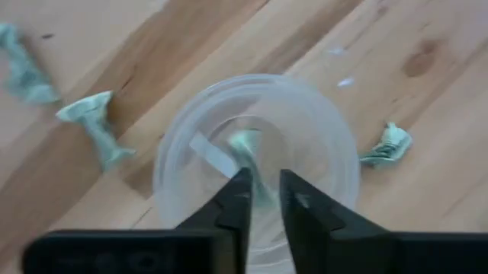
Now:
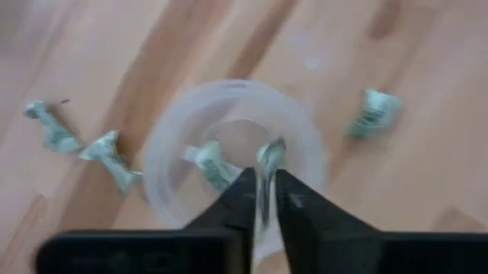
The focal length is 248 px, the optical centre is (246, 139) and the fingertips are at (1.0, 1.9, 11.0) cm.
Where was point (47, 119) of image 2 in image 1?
[17, 53]
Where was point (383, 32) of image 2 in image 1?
[415, 72]
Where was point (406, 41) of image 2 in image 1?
[433, 84]
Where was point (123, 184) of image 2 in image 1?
[108, 159]
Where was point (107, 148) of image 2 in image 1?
[97, 111]
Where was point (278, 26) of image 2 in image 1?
[323, 33]
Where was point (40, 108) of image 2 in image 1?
[9, 35]
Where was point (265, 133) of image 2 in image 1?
[280, 139]
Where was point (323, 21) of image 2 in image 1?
[367, 42]
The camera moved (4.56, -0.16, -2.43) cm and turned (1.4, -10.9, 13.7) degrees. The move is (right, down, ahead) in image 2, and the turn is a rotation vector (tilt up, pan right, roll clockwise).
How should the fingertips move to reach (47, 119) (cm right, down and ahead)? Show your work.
Same point in image 1: (17, 53)
Lens distortion: small
Without the rotation = (17, 53) rotated by (-1.4, 10.9, -13.7) degrees = (82, 114)
Disparity in x = 82 - 47 = 35 px
Pixels from centre = 82 - 246 = -164 px
Depth = (focal length * move right - pixels from centre * move ahead) / disparity = (248 * 4.56 - (-164) * (-2.43)) / 35 = (1130.88 - 398.52) / 35 = 732.36 / 35 = 20.9 cm
Right of the camera ~ -17.0 cm
Down from the camera ~ -1.7 cm
Offset = (right, down, depth) - fingertips = (-17.0, -1.7, 20.9) - (1.0, 1.9, 11.0) = (-18.0, -3.6, 9.9) cm
Between the fingers? no
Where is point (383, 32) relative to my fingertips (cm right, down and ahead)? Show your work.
Same point in image 1: (415, 72)
Lens distortion: small
Without the rotation = (415, 72) rotated by (-1.4, 10.9, -13.7) degrees = (468, 18)
Disparity in x = 468 - 383 = 85 px
Pixels from centre = 468 - 246 = 222 px
Depth = (focal length * move right - pixels from centre * move ahead) / disparity = (248 * 4.56 - 222 * (-2.43)) / 85 = (1130.88 - (-539.46)) / 85 = 1670.34 / 85 = 19.7 cm
Right of the camera ~ 11.2 cm
Down from the camera ~ -8.6 cm
Offset = (right, down, depth) - fingertips = (11.2, -8.6, 19.7) - (1.0, 1.9, 11.0) = (10.2, -10.5, 8.7) cm
Between the fingers? no
